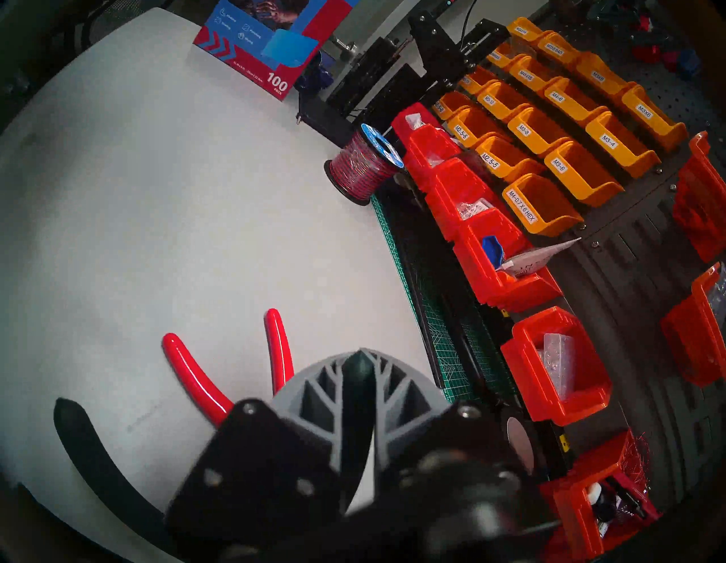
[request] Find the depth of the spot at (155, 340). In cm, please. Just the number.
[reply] 14.8
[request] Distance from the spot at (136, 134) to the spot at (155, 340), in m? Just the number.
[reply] 0.196
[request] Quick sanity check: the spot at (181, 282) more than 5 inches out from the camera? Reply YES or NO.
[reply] YES
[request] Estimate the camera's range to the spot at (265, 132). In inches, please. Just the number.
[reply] 14.3
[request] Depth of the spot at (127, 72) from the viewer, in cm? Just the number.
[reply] 23.7
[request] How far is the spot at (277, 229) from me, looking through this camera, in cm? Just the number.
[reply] 27.4
